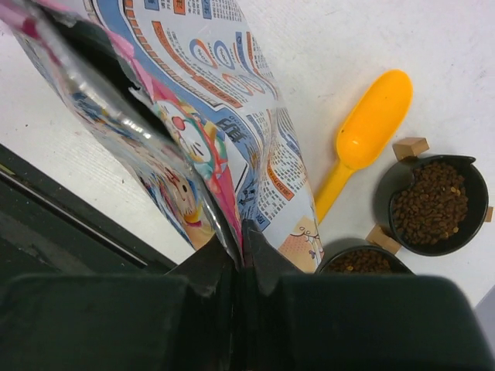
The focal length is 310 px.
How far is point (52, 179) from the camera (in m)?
0.39
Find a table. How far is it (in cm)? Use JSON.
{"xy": [348, 39], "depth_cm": 38.2}
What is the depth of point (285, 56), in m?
0.38
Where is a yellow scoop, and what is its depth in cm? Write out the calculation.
Location: (371, 124)
Edge pixels: (337, 128), (376, 159)
Apparent span = √((376 - 337)² + (159 - 128)²) = 50 px
Physical span ≈ 6.0 cm
Distance = focal length × physical span / apparent span = 310 × 6.0 / 50 = 37.2 cm
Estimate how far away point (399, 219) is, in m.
0.39
